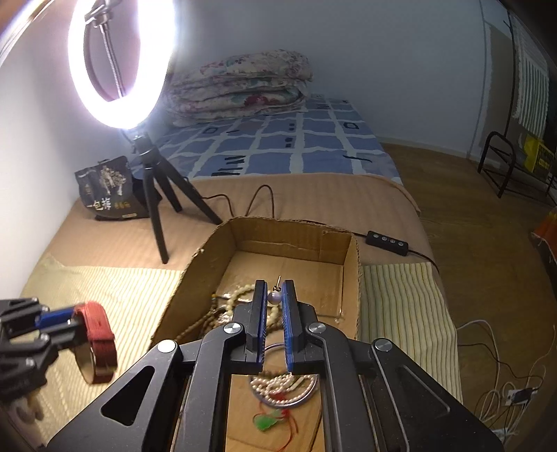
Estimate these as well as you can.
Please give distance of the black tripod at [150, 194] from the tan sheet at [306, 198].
0.269 m.
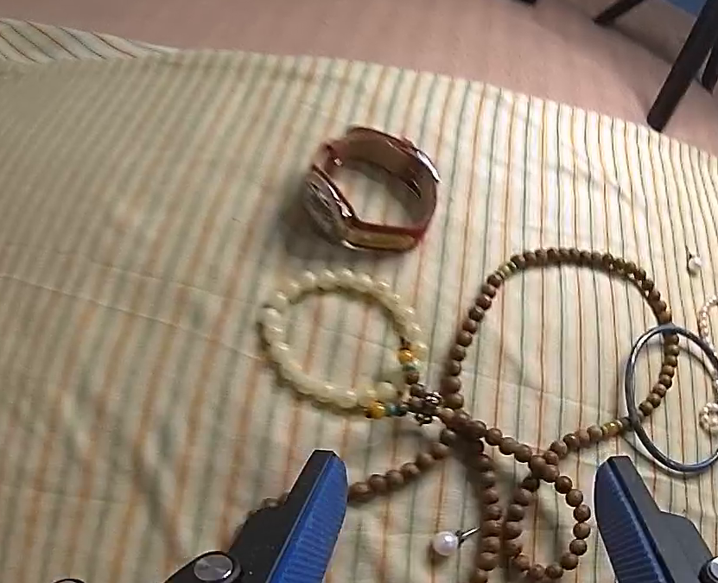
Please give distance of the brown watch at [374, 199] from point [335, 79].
0.082 m.
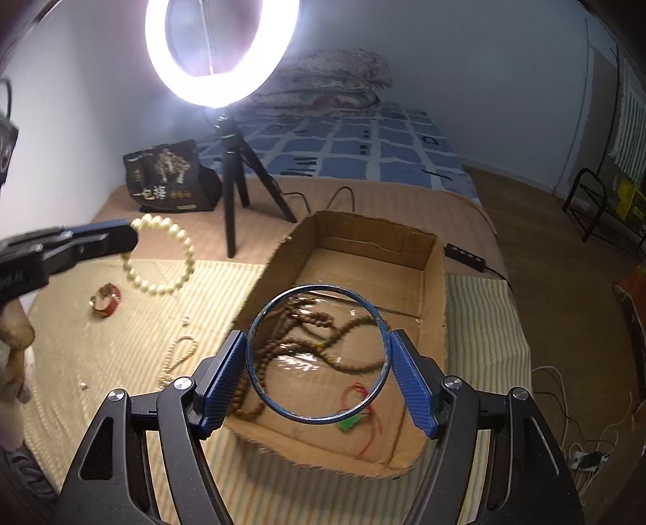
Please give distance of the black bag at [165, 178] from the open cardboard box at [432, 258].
0.493 m.
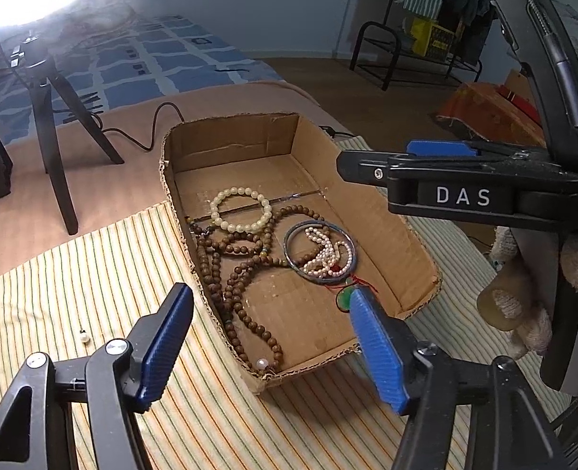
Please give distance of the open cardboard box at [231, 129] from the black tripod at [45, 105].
0.207 m.
